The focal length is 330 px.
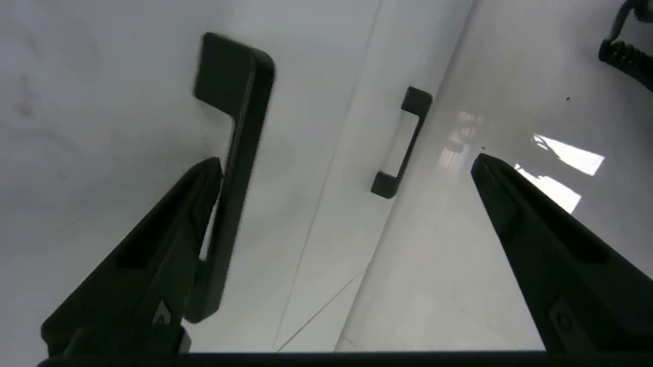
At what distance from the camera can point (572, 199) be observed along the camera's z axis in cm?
38.4

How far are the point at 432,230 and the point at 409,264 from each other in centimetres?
6.0

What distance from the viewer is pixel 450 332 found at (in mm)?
470

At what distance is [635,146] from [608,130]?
0.092 ft

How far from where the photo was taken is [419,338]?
493 mm

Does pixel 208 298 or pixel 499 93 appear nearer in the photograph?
pixel 208 298

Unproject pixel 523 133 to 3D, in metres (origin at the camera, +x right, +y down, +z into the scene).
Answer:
(0.232, -0.069, 0.397)

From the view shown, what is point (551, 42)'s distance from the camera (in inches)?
14.69

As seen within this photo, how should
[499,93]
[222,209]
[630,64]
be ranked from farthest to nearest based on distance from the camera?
1. [499,93]
2. [630,64]
3. [222,209]

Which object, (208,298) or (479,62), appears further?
(479,62)

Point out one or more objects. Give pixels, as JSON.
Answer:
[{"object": "drawer handle", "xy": [234, 153]}]

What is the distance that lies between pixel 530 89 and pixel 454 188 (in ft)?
0.470

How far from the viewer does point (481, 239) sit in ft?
1.425

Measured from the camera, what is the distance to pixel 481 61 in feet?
1.337

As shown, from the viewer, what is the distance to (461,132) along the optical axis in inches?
16.86

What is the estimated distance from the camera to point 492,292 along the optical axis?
43.7 cm

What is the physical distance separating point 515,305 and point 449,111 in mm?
260

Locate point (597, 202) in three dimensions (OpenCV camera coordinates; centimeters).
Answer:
(30.0, 1.2, 37.3)
